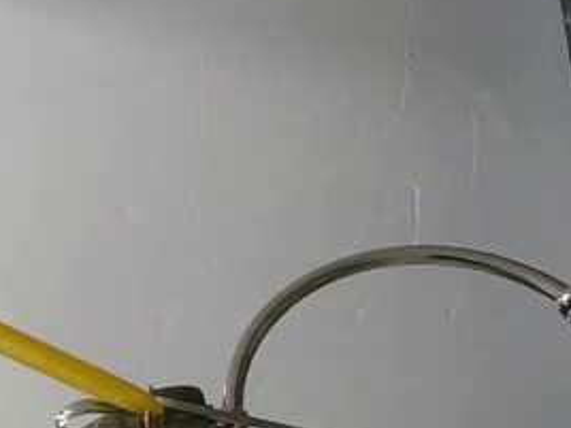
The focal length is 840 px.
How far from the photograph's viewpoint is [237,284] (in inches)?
31.78

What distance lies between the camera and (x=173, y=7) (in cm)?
81.6

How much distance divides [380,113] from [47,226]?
0.335 meters

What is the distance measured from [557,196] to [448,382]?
193 mm

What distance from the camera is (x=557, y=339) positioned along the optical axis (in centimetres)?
79.3

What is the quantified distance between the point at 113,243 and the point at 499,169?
0.364m

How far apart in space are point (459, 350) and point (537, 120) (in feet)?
0.713

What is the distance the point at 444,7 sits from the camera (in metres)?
0.806

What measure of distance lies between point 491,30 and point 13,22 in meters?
0.447

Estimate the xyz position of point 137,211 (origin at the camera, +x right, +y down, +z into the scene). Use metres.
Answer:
(-0.145, -0.002, 0.812)

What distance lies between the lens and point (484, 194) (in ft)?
2.625

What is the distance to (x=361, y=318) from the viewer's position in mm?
802

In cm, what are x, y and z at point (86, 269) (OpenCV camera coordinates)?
(-19.6, 5.4, 81.0)

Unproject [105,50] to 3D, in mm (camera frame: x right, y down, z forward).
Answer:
(-175, -158, 816)

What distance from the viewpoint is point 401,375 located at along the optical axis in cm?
80.0

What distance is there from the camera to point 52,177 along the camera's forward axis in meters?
0.814

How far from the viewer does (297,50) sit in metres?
0.811

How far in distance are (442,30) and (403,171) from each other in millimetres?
129
